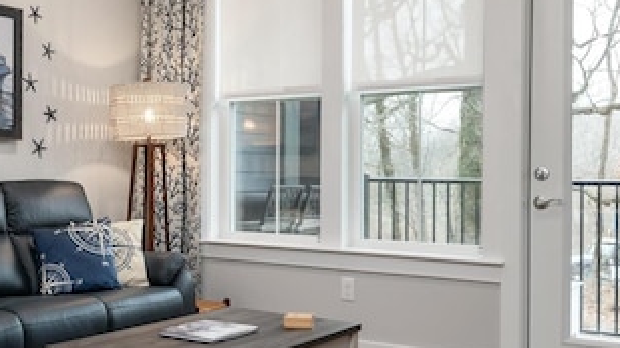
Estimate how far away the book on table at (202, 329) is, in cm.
313.7
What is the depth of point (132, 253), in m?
4.29
